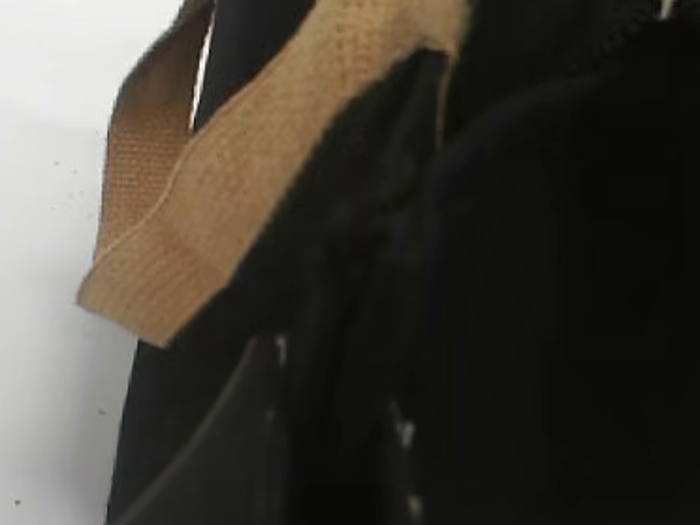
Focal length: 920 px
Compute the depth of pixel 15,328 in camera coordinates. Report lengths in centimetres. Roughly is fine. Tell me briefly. The range from the camera to pixel 15,328 is 29 centimetres.
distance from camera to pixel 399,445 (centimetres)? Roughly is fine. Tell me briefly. Along the camera's viewing axis, pixel 399,445 is 9 centimetres out.
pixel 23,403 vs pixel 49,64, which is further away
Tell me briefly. Between pixel 23,403 and pixel 49,64, the object deeper in the scene is pixel 49,64.
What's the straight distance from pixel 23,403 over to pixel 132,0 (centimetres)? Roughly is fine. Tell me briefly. The distance of pixel 23,403 from pixel 132,0 is about 23 centimetres.
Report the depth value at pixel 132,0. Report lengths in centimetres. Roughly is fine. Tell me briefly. The range from the camera to pixel 132,0 is 44 centimetres.
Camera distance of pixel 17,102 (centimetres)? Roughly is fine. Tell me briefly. Pixel 17,102 lies at roughly 37 centimetres from the camera.
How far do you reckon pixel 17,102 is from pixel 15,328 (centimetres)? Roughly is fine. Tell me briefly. The 3D distance between pixel 17,102 and pixel 15,328 comes to 12 centimetres.
